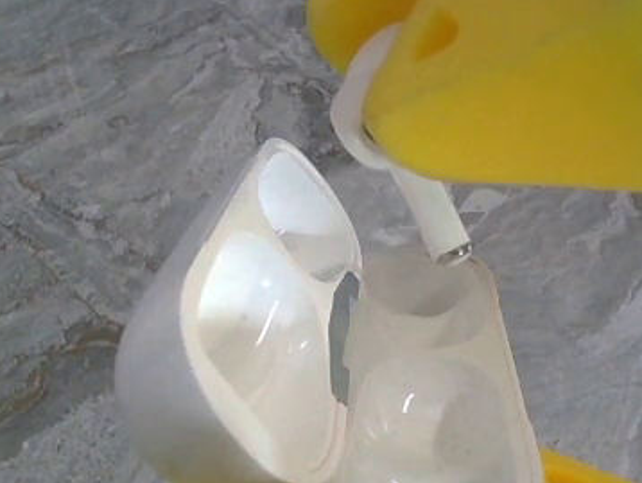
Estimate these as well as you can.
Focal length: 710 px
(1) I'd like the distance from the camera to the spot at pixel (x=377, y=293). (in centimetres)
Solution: About 8.3 centimetres.
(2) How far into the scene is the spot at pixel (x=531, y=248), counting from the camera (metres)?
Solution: The spot at pixel (x=531, y=248) sits about 0.390 metres away.
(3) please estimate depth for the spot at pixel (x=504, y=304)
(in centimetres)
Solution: It's roughly 35.7 centimetres from the lens.
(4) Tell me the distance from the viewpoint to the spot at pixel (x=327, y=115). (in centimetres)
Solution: It's roughly 48.2 centimetres from the lens.
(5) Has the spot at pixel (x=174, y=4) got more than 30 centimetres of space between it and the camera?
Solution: Yes
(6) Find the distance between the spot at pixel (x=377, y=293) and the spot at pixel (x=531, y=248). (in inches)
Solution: Best guess: 12.9 inches.
